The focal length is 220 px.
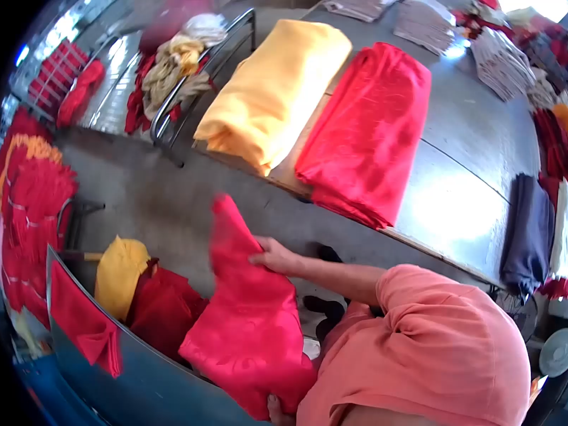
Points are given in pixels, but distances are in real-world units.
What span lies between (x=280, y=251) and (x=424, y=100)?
718mm

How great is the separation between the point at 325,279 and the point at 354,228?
2.982 feet

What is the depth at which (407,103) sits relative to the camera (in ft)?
1.892

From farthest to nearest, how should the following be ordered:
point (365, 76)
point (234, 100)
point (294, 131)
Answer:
point (365, 76)
point (294, 131)
point (234, 100)

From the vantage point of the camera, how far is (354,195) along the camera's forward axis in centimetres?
54.4

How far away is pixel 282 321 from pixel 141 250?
112.5 centimetres

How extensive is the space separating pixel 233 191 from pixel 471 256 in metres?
1.317

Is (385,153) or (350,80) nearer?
(385,153)

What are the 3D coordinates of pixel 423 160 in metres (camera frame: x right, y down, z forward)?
(0.471, -0.187, 0.625)

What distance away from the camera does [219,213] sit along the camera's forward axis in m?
0.524

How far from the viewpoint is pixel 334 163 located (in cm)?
56.9

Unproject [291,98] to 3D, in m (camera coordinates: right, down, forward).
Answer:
(0.012, -0.298, 0.517)

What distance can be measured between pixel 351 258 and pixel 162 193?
4.348 ft

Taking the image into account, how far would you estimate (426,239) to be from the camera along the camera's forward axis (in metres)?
0.579

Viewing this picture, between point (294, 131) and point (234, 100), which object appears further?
point (294, 131)

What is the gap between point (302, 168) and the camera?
575 mm

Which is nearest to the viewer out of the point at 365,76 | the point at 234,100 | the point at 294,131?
the point at 234,100

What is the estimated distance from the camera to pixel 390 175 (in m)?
0.550

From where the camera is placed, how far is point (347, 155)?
569mm

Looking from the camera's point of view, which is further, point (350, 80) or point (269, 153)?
point (350, 80)

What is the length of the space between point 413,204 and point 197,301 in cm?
108.4

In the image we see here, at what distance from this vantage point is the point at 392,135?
564 millimetres

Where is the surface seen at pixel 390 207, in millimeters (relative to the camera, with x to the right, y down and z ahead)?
(289, -17, 545)
